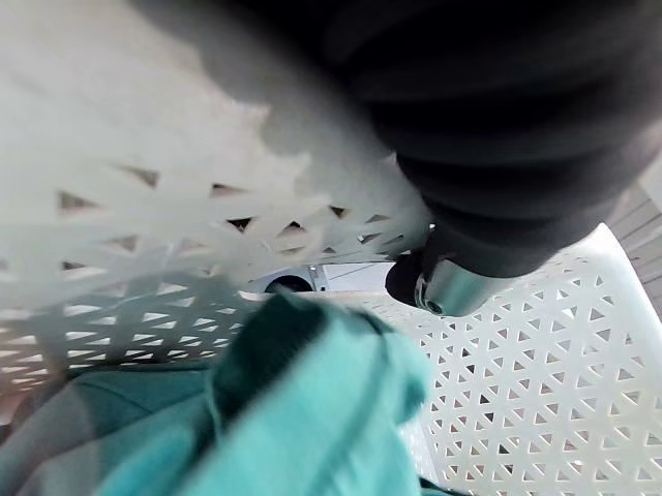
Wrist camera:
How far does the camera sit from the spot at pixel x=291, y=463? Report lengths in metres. 0.083 m
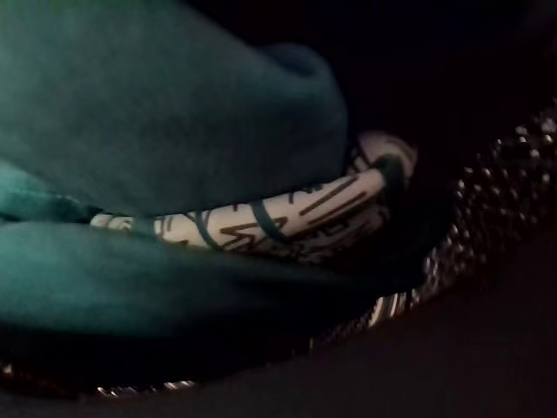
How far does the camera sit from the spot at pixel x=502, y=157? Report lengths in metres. 0.069 m
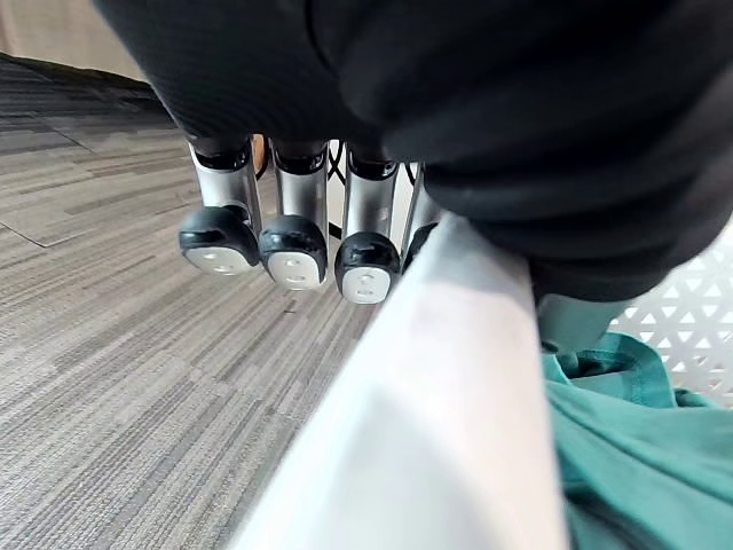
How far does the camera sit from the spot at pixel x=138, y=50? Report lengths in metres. 0.060 m
